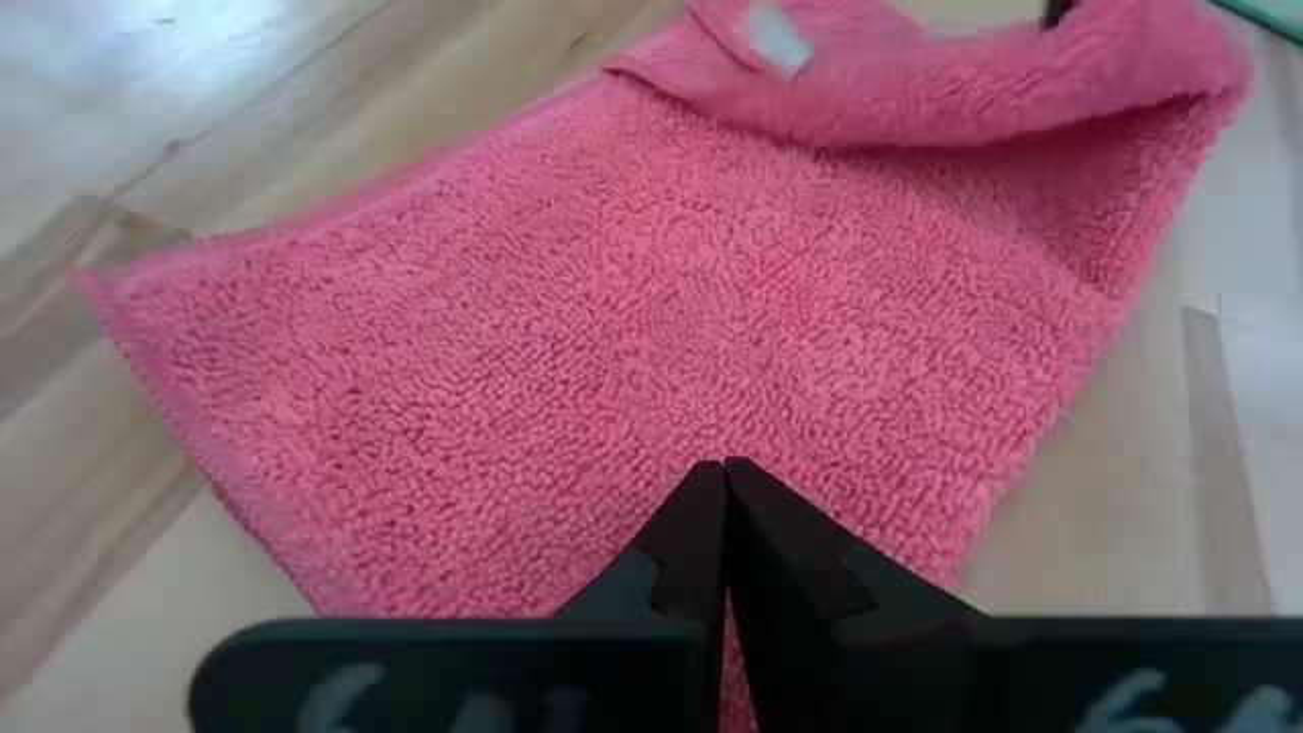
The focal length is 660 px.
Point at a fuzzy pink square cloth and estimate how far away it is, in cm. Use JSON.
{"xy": [799, 271], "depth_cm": 15.3}
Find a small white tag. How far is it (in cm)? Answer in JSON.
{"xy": [780, 43], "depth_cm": 18.8}
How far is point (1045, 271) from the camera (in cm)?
15.6
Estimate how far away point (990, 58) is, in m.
0.15
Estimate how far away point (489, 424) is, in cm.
12.6
